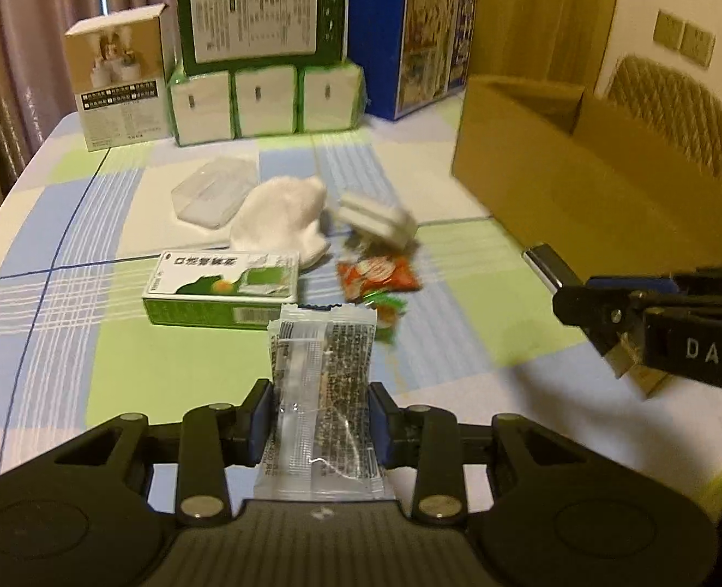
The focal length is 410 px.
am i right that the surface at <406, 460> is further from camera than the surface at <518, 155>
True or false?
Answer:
False
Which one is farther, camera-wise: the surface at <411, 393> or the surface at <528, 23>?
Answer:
The surface at <528, 23>
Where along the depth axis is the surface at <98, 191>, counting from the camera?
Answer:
0.402 m
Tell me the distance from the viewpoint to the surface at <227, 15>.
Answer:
0.379 m
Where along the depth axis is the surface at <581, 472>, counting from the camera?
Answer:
0.066 m
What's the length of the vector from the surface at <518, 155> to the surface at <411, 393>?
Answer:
0.245 m
